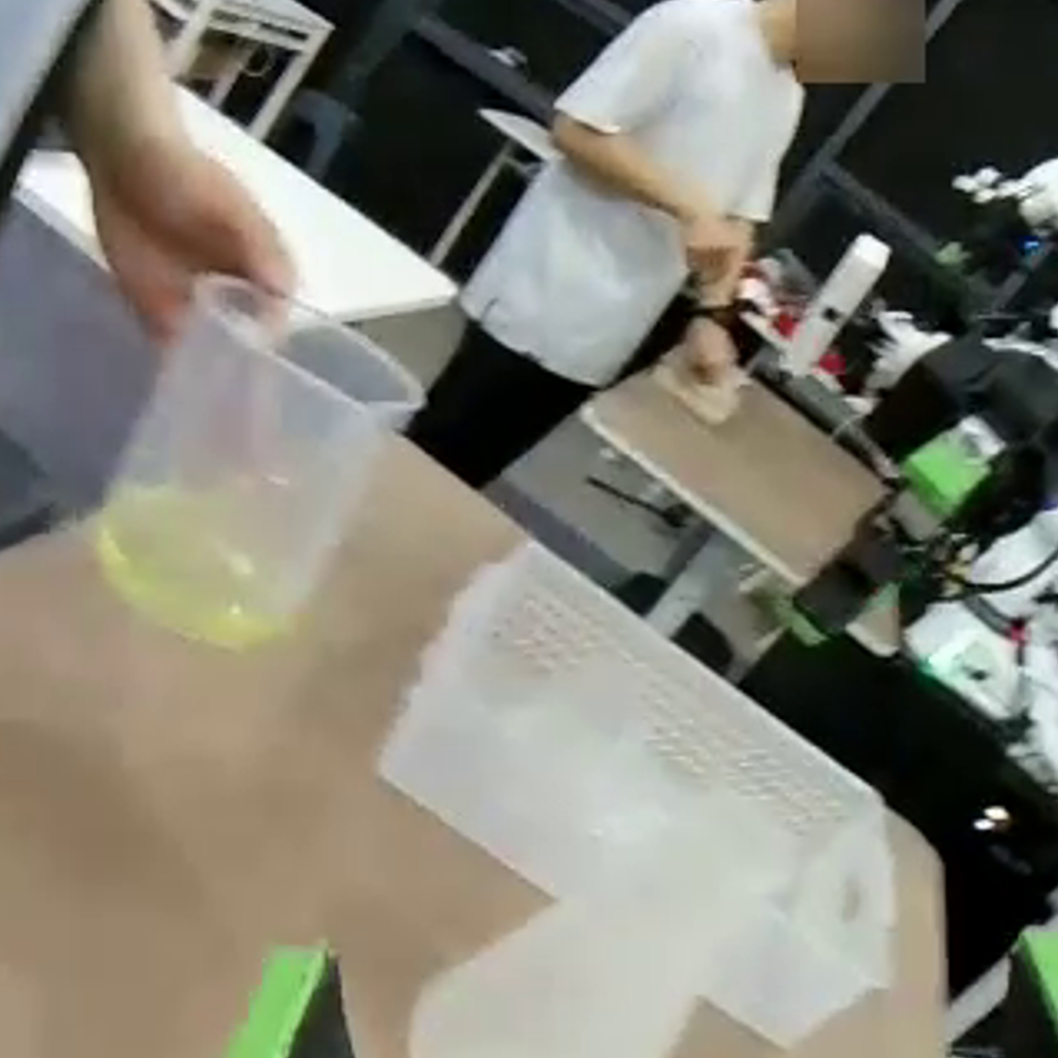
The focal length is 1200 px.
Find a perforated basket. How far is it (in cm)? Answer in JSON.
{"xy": [548, 698], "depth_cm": 75.7}
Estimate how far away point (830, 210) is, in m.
4.152
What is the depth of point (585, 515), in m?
3.623
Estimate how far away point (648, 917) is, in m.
0.409
